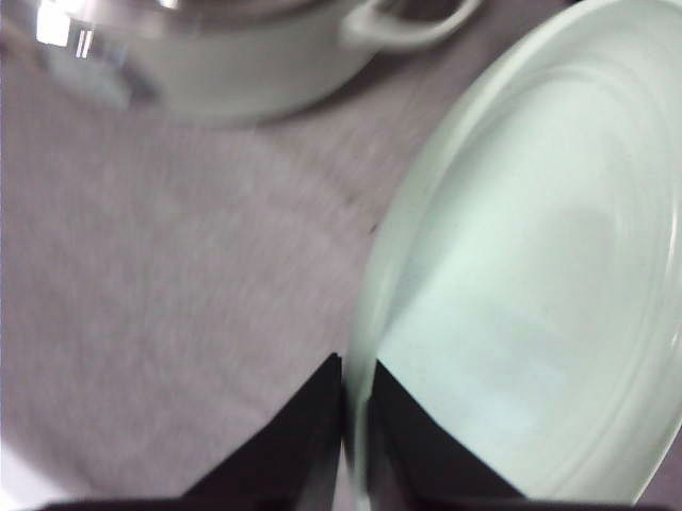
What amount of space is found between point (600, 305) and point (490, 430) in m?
0.063

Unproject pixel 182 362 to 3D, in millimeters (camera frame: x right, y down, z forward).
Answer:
(-104, 67, 300)

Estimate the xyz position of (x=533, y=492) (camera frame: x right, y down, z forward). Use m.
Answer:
(0.067, 0.087, 0.177)

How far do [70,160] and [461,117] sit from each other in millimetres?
271

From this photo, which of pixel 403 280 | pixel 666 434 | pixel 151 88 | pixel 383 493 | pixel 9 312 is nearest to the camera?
pixel 383 493

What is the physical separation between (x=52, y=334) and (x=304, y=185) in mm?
175

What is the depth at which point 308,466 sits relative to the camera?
7.4 centimetres

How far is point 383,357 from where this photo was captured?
0.142 m

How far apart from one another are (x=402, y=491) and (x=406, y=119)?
0.287 m

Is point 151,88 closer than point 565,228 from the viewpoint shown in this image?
No

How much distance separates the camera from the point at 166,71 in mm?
216

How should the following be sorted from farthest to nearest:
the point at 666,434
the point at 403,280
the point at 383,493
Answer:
1. the point at 666,434
2. the point at 403,280
3. the point at 383,493

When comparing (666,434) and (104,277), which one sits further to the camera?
(104,277)

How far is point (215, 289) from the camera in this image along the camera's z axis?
0.303 m

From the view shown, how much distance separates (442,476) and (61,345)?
28.6 centimetres

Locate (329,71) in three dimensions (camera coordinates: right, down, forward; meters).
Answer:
(-0.011, -0.097, 0.255)

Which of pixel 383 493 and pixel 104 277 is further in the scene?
pixel 104 277

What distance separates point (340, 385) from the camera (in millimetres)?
106

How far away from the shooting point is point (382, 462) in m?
0.085

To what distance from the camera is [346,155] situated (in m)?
0.318

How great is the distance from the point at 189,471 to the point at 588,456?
230 mm

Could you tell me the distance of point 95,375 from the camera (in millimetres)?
292

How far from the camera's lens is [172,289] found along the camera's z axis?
0.980 ft
